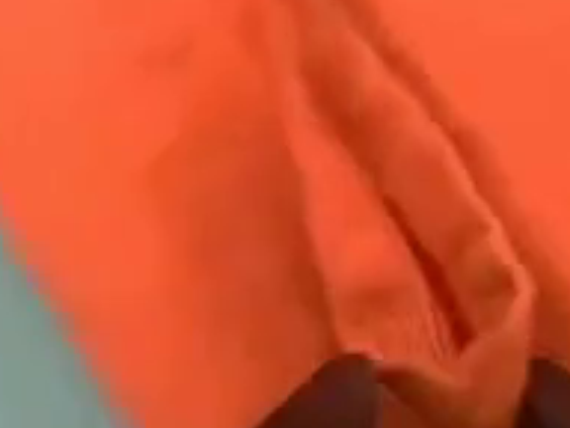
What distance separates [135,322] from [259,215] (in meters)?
0.022

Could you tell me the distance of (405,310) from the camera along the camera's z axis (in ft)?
0.392

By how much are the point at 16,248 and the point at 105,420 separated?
2.8cm

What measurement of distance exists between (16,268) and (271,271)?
0.129 ft

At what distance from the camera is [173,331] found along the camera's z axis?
130 millimetres

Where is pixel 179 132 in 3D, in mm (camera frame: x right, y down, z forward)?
(-14, -11, 138)

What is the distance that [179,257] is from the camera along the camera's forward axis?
13.2cm

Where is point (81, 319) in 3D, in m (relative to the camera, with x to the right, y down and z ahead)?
(-0.027, 0.014, 0.133)

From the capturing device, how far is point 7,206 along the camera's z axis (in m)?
0.140

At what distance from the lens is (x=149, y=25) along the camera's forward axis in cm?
14.3

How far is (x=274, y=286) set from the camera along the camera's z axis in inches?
5.06

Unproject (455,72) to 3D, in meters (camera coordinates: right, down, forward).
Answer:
(0.023, -0.019, 0.131)

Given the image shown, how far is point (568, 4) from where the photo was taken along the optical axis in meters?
0.133

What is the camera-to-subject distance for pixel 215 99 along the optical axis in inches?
5.43

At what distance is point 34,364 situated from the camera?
0.139 meters
